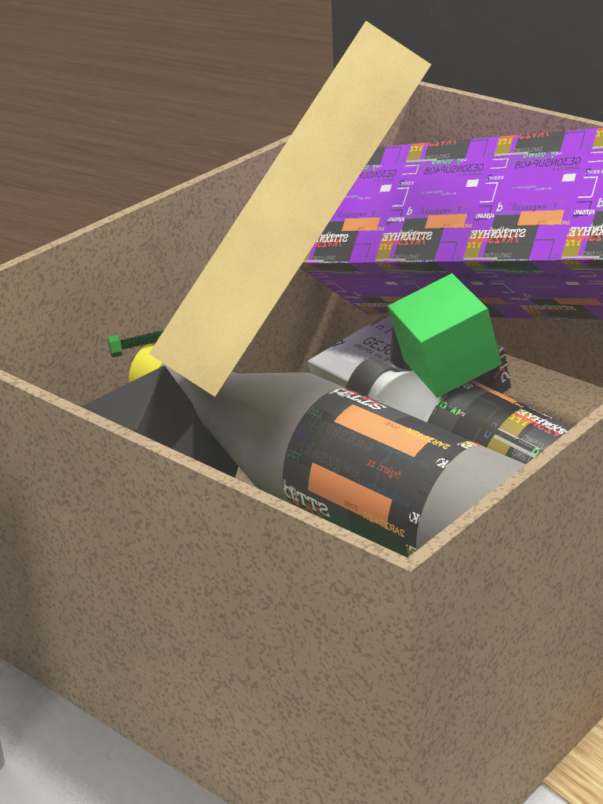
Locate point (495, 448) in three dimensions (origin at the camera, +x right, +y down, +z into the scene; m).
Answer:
(0.092, 0.022, 0.689)

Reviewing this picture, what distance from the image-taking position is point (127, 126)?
3430 mm

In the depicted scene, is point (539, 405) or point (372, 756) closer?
point (372, 756)

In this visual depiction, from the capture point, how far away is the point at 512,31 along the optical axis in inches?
46.81

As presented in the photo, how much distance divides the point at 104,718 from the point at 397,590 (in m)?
0.231

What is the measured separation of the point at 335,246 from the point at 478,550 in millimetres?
325

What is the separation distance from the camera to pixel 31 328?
0.722 m

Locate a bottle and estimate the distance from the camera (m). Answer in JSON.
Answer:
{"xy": [344, 454], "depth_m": 0.638}

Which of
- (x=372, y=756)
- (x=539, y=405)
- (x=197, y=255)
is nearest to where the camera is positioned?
(x=372, y=756)

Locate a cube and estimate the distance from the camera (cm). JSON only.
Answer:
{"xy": [445, 334], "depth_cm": 68.9}

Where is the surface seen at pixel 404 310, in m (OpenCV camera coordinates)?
(0.050, -0.044, 0.707)

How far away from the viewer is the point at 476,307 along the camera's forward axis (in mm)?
693

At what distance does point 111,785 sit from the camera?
0.638 m

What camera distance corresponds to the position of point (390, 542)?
0.630 m

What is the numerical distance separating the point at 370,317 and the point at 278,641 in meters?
0.424

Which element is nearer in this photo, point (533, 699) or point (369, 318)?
point (533, 699)

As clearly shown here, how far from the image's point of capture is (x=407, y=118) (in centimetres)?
90.8

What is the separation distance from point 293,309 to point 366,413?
9.51 inches

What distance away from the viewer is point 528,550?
0.546 metres
